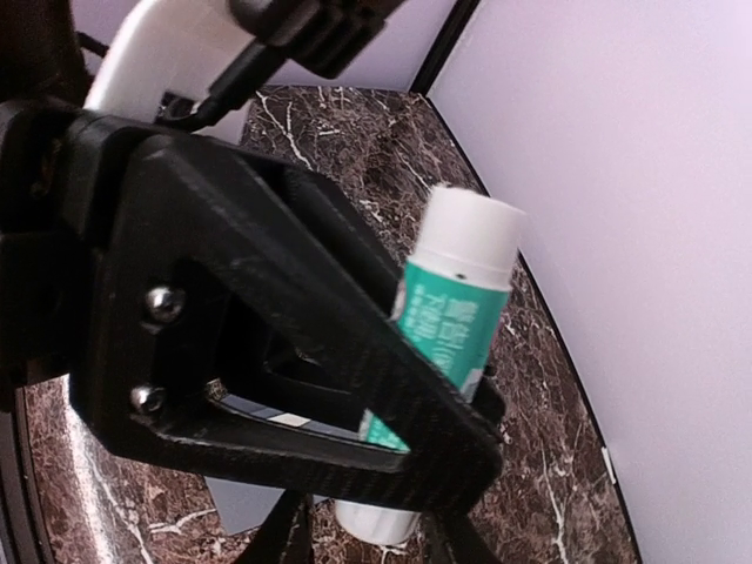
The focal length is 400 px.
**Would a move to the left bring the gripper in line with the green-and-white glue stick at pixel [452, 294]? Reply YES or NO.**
NO

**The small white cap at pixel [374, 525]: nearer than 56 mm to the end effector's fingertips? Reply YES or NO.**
YES

